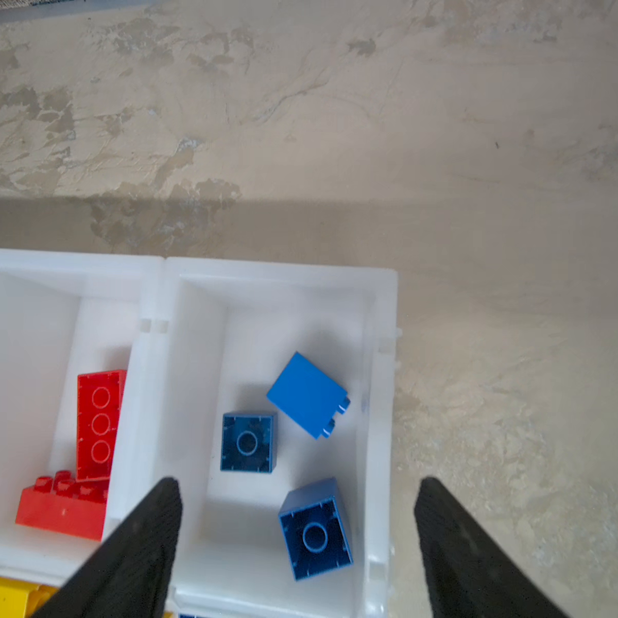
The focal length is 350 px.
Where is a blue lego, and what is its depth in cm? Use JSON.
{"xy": [306, 393], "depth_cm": 20.7}
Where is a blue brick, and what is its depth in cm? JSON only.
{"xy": [247, 430], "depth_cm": 22.1}
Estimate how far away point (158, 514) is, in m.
0.08
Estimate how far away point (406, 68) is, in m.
0.28
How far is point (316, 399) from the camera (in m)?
0.21
